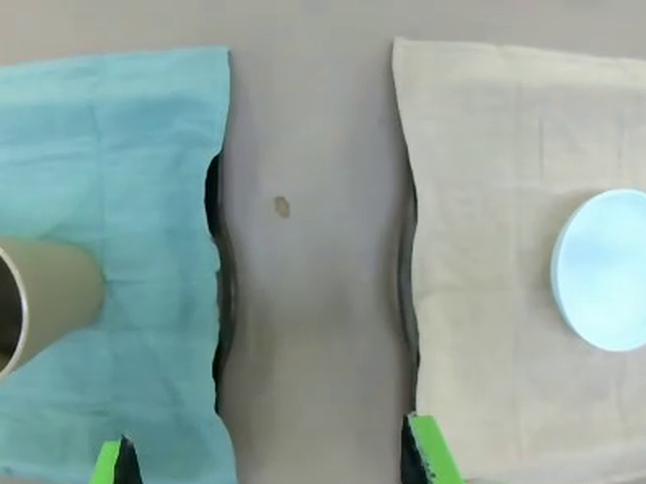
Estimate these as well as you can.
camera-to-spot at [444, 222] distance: 413 mm.
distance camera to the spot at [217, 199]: 422 mm.
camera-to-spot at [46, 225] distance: 397 mm.
